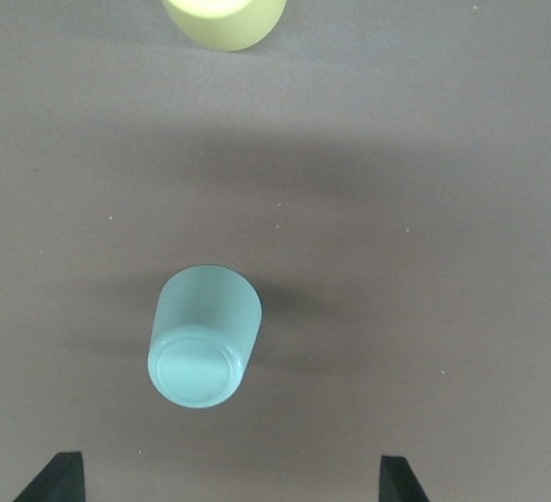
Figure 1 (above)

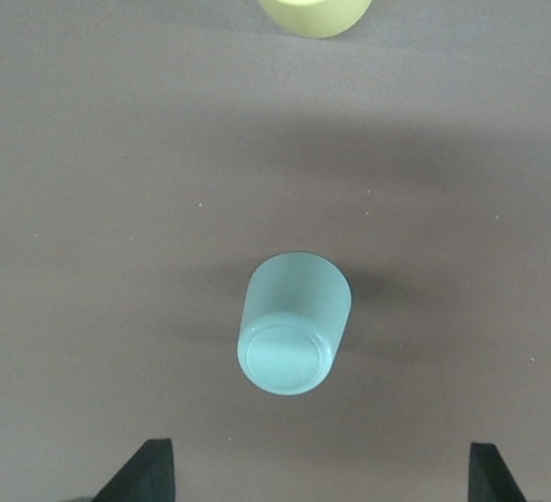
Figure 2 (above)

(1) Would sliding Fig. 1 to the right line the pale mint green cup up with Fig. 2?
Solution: yes
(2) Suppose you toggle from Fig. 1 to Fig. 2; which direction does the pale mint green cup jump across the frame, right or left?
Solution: right
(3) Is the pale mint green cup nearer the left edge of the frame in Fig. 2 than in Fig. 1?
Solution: no
